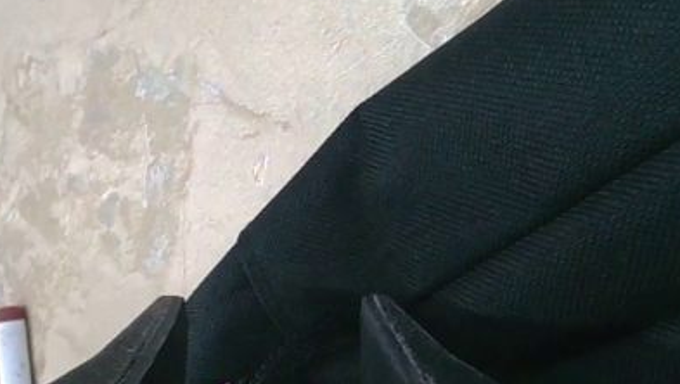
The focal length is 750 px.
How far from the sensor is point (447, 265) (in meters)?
0.151

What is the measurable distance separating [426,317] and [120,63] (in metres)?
0.176

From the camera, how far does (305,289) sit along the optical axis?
0.554 ft

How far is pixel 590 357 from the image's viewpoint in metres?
0.148

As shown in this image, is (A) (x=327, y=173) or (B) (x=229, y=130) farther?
(B) (x=229, y=130)

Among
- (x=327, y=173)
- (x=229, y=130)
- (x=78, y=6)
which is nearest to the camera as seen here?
(x=327, y=173)

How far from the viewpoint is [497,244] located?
0.474 ft

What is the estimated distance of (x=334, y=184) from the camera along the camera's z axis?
0.163 meters

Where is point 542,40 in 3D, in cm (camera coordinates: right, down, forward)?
(3.5, -2.7, 13.7)

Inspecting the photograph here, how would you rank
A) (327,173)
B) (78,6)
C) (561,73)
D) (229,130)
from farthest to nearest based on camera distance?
(78,6) → (229,130) → (327,173) → (561,73)

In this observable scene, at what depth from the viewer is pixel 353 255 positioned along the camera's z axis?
0.163 m

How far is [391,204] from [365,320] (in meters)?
0.031

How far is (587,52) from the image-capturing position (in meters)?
0.132

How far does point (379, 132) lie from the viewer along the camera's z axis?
0.157 meters

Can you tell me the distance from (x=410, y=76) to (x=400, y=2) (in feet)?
0.168

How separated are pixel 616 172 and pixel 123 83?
19.9 centimetres

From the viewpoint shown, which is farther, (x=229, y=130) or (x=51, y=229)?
(x=51, y=229)

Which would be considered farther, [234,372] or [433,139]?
[234,372]

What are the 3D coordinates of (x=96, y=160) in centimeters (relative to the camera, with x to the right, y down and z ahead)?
(-9.6, -1.3, 29.1)

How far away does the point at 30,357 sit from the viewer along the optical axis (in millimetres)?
323

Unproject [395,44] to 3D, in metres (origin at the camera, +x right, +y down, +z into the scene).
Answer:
(0.014, -0.039, 0.201)

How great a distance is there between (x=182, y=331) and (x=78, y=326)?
0.623 feet

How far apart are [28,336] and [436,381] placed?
0.276 meters
